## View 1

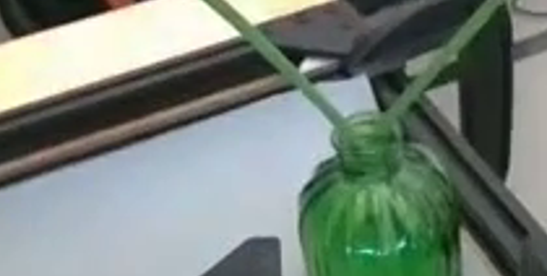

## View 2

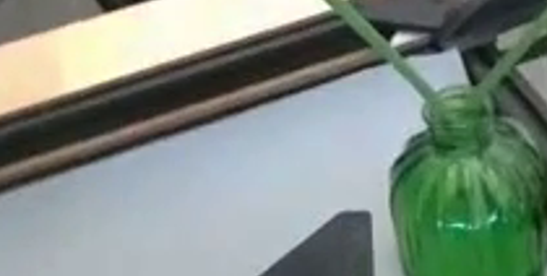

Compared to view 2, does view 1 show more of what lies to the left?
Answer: no
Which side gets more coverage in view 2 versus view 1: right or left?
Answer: left
